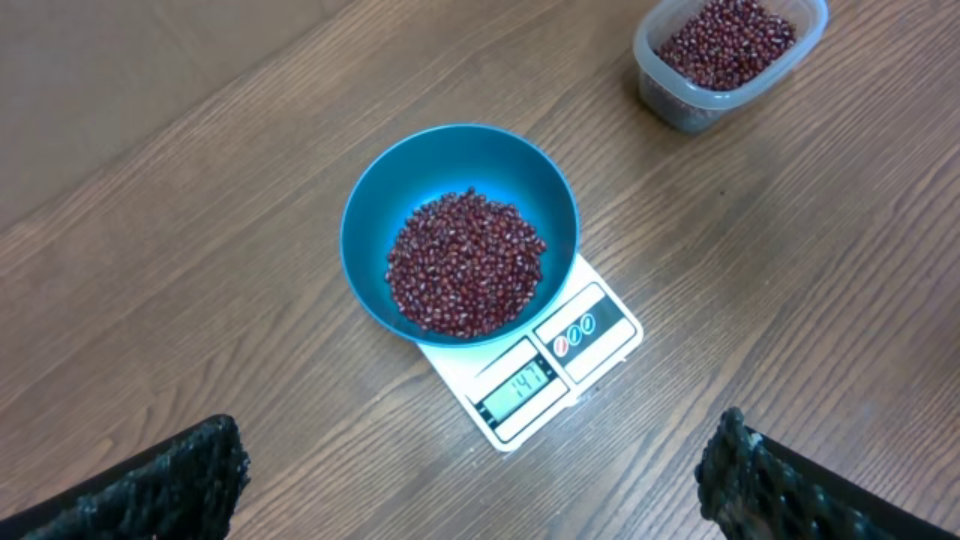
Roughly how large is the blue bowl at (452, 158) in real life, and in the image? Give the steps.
Real span: about 16.7 cm
Edges: (341, 235), (578, 235)
Span in pixels = 578 - 341 = 237 px
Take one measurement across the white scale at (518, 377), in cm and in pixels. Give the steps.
Real span: about 15.2 cm
Edges: (461, 402), (611, 289)
Span in pixels = sqrt((611 - 461)^2 + (402 - 289)^2) = 188 px
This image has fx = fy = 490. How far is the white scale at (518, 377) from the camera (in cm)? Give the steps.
Distance = focal length * real span / span in pixels = 490 * 15.2 / 188 = 39.6 cm
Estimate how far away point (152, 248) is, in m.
0.465
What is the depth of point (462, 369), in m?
0.391
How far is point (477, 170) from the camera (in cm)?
40.0
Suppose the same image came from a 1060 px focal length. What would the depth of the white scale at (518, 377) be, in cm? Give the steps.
Distance = focal length * real span / span in pixels = 1060 * 15.2 / 188 = 85.7 cm
